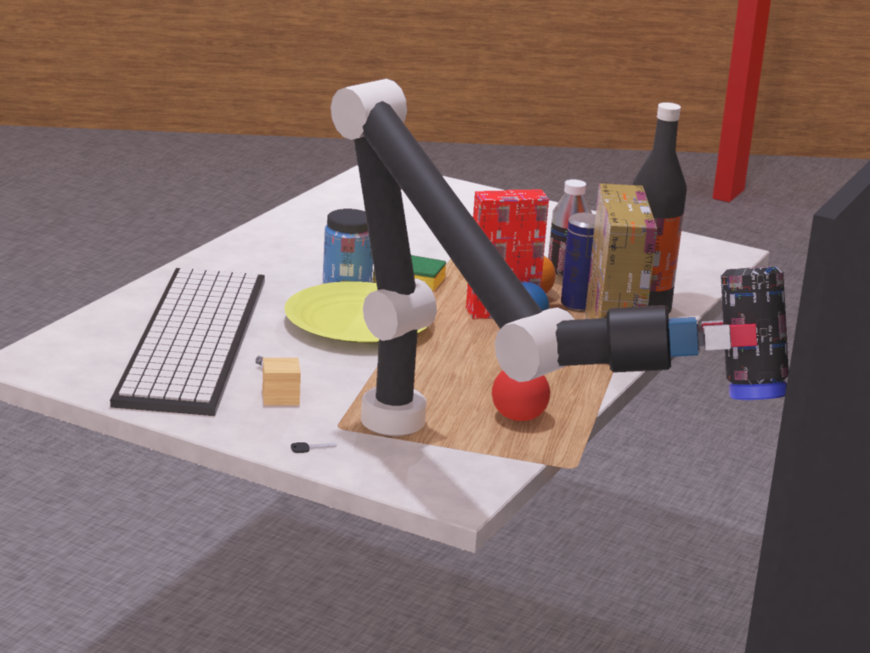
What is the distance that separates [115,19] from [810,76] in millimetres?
2081

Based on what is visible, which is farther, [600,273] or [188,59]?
[188,59]

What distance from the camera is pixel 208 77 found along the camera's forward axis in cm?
536.8

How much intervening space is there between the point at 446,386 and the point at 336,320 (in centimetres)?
23.7

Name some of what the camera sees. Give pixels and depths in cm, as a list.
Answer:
- can [578, 261]: 256.0 cm
- jar [767, 313]: 177.0 cm

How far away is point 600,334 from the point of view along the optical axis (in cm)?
179.9

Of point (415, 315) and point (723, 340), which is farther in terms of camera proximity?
point (415, 315)

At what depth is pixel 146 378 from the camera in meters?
2.27

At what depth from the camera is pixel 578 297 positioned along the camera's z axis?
2581 millimetres

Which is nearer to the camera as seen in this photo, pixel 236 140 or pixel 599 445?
pixel 599 445

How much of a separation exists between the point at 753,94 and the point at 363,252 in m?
2.77

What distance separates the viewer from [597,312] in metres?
2.44

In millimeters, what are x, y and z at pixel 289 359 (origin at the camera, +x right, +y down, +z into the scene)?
(-183, 41, 2280)

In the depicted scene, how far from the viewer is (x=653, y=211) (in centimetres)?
252.9

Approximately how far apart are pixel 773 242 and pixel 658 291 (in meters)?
2.39

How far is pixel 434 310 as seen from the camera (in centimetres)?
217.3

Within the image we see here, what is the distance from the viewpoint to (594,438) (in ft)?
12.32

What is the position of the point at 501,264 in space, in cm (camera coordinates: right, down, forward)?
(6.9, -6.5, 188.8)
